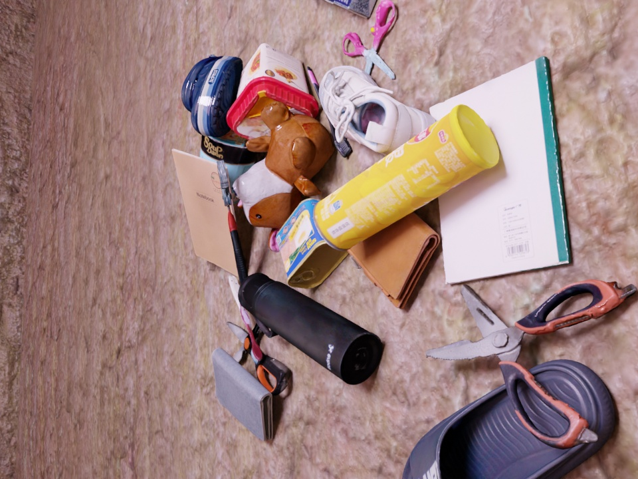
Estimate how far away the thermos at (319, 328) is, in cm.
82.6
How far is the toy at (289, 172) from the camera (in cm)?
89.0
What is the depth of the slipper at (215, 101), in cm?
100.4
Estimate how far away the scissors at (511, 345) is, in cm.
56.0
